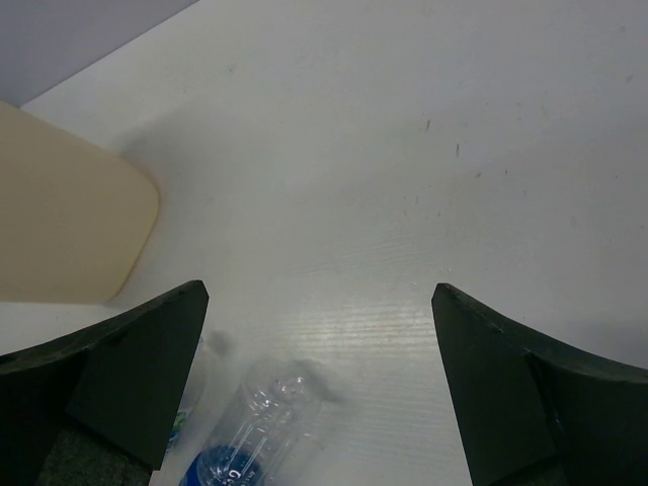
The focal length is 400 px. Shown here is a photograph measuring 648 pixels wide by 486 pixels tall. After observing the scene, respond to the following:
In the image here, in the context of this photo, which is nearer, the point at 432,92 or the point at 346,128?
the point at 432,92

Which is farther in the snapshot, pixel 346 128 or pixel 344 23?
pixel 344 23

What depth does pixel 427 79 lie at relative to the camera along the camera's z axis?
34.9 cm

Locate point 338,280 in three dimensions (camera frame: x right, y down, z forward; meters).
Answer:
(0.005, 0.036, 0.347)

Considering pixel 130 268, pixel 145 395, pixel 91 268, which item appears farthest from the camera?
pixel 130 268

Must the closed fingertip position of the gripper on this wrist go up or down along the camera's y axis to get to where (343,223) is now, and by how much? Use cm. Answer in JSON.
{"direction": "up", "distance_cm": 3.4}

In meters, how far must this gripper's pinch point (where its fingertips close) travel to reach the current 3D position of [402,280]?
0.181

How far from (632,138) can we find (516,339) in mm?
251

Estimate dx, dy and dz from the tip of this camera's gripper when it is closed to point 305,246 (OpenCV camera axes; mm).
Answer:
(-20, -13, 224)

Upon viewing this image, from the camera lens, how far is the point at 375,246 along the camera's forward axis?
338mm

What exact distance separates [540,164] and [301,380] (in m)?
0.257

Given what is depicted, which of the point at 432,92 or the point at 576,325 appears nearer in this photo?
the point at 576,325

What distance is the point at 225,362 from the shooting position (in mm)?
388

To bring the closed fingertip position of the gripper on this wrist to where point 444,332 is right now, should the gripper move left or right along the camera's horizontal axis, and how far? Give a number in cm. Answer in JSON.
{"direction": "right", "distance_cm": 4.3}

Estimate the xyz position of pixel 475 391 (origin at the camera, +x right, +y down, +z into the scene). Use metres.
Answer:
(0.037, 0.040, 0.104)

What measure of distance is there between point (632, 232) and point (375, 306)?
0.602 feet

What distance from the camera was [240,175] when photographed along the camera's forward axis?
43.7cm

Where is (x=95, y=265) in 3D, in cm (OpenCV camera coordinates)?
(-27.1, 2.9, 45.0)

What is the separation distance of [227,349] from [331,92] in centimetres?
27.7

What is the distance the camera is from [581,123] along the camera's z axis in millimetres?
279

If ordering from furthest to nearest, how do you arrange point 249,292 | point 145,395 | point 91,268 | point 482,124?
point 91,268 > point 249,292 > point 482,124 > point 145,395

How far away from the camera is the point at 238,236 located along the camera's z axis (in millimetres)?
418

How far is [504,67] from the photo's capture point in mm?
317

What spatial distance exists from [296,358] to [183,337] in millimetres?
233

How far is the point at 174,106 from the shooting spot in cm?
52.7

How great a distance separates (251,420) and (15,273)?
10.86 inches

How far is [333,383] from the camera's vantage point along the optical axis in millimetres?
328
